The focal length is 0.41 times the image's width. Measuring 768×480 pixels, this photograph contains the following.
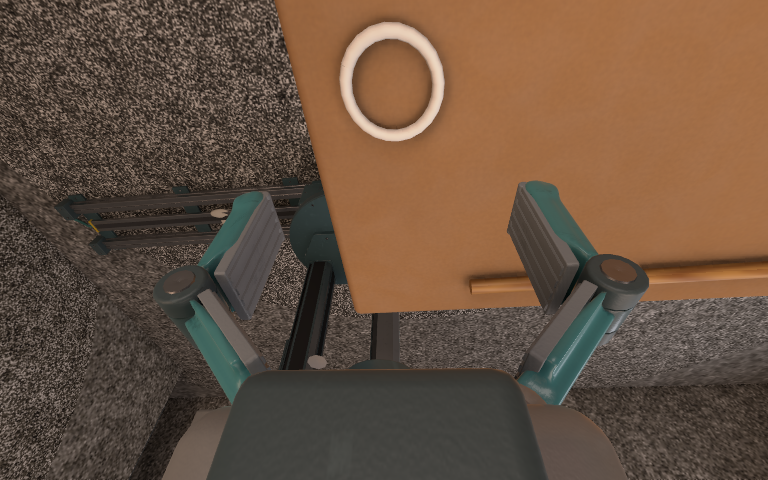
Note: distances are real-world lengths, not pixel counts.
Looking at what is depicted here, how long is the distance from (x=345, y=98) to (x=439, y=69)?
3.38 inches

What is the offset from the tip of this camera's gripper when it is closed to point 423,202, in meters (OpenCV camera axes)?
(0.043, -0.032, 0.251)

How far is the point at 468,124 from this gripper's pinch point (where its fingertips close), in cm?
22.8

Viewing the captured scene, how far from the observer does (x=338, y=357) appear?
7.112 feet

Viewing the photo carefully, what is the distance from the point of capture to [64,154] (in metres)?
1.220

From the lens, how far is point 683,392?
2305mm

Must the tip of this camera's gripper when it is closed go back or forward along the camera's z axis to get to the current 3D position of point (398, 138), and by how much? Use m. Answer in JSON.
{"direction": "forward", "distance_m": 0.187}

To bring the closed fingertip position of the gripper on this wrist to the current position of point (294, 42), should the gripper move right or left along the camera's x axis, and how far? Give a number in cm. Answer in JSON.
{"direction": "left", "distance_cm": 8.0}

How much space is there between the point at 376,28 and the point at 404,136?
93 millimetres

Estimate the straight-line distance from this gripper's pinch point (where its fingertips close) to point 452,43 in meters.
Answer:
0.216

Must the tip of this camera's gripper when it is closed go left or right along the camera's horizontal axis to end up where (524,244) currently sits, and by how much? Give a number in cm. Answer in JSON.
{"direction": "right", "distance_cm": 4.8}

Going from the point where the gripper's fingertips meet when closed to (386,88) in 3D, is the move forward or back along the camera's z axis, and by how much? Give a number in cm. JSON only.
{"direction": "forward", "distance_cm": 16.7}

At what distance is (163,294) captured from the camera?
9.2 cm

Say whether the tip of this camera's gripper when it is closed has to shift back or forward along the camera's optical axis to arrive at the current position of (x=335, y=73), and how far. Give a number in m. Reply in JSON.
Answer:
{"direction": "forward", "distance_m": 0.160}

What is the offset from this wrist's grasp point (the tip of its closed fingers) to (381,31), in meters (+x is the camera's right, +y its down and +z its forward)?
(-0.006, -0.154, 0.128)

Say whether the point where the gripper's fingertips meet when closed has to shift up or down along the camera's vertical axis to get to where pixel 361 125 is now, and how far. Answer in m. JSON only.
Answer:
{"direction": "up", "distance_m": 0.097}

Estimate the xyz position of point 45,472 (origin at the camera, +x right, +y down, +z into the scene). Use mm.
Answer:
(-1480, 1016, 1442)

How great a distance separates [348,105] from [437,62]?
0.086 meters

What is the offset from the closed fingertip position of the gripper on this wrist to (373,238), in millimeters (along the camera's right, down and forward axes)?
(-17, 10, 290)

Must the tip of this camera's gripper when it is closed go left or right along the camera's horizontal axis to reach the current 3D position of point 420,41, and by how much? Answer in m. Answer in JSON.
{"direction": "right", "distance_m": 0.026}
